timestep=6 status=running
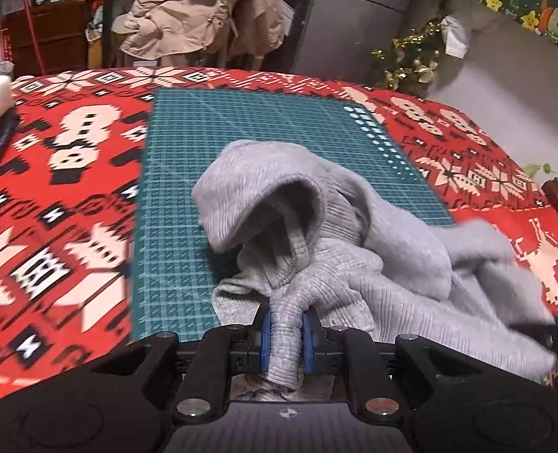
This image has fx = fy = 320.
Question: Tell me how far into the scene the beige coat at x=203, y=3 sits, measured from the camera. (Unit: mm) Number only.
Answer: 791

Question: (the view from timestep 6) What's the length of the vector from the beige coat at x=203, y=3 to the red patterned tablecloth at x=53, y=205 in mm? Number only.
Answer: 885

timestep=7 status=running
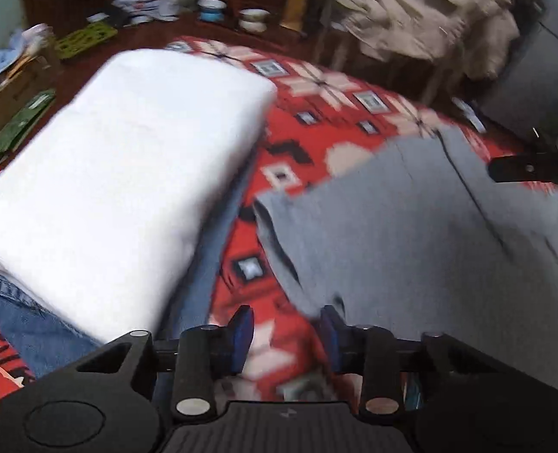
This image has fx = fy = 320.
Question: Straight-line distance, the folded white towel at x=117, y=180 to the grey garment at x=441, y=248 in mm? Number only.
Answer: 257

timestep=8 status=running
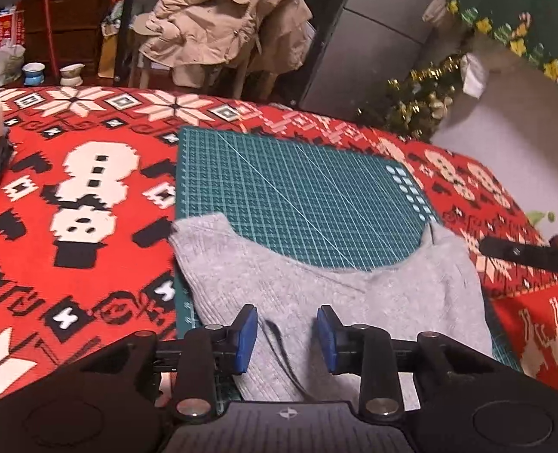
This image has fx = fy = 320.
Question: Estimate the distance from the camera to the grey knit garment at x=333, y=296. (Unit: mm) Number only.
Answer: 188

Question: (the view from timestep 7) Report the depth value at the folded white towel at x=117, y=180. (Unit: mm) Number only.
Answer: 161

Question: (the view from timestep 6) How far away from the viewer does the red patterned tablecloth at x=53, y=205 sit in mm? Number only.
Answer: 209

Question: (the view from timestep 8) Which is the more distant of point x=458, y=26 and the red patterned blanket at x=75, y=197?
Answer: point x=458, y=26

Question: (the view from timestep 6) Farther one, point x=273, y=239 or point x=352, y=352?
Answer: point x=273, y=239

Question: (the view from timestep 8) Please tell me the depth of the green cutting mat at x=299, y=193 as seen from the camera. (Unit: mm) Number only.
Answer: 299

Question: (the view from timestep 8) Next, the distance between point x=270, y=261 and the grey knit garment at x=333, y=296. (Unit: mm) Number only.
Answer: 44

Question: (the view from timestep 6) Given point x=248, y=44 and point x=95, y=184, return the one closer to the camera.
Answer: point x=95, y=184

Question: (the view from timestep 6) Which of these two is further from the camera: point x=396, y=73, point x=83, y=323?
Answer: point x=396, y=73

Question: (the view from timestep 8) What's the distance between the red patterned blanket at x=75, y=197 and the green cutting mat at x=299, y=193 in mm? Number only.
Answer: 197

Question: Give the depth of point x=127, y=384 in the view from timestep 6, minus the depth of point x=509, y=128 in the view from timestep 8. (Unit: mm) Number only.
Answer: -955

